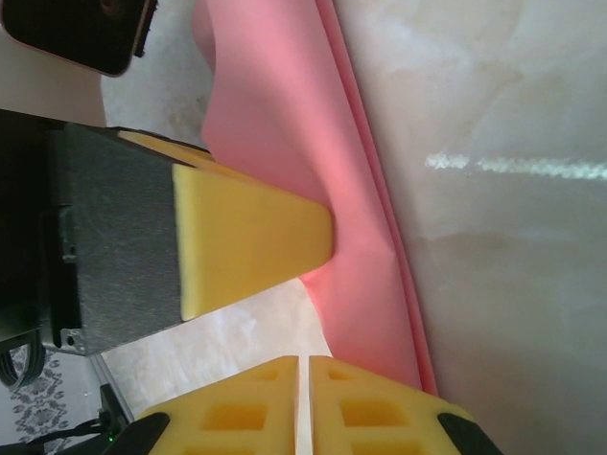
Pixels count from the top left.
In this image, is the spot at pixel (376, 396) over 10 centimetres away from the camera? no
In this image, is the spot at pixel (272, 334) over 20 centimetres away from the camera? no
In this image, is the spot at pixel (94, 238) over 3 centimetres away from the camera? yes
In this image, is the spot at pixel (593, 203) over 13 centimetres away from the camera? no
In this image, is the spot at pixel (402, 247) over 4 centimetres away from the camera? yes
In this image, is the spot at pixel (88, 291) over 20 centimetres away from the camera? no
